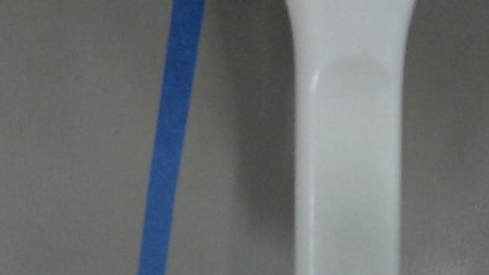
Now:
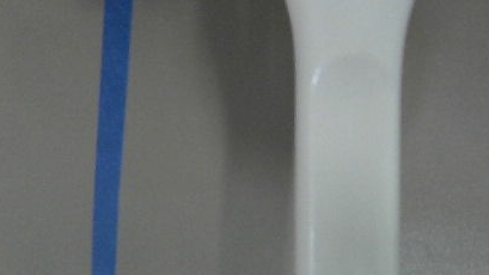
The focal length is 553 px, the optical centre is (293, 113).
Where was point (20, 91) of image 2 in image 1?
[74, 74]
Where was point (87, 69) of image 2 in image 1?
[151, 54]
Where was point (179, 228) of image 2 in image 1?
[240, 237]
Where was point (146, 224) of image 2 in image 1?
[203, 230]
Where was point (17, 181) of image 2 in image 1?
[62, 174]
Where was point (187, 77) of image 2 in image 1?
[263, 67]
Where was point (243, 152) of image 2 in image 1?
hidden
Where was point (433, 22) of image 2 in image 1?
out of view
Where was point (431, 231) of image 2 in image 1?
out of view
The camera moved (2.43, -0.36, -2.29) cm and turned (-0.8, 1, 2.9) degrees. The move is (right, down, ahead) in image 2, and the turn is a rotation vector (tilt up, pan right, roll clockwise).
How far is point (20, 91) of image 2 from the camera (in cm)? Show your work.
Same point in image 1: (74, 74)
Lens distortion: small
With the camera's turn undone = (74, 74) rotated by (0.8, -1, -2.9) degrees = (61, 77)
Shift in x = 61 - 20 = 41 px
Pixels from centre = 61 - 293 = -232 px
Depth = (focal length * move right - pixels from centre * move ahead) / shift = (553 * 2.43 - (-232) * (-2.29)) / 41 = (1343.79 - 531.28) / 41 = 812.51 / 41 = 19.8 cm
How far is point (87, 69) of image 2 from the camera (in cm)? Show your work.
Same point in image 1: (151, 54)
Lens distortion: small
With the camera's turn undone = (151, 54) rotated by (0.8, -1, -2.9) degrees = (137, 53)
Shift in x = 137 - 87 = 50 px
Pixels from centre = 137 - 293 = -156 px
Depth = (focal length * move right - pixels from centre * move ahead) / shift = (553 * 2.43 - (-156) * (-2.29)) / 50 = (1343.79 - 357.24) / 50 = 986.55 / 50 = 19.7 cm
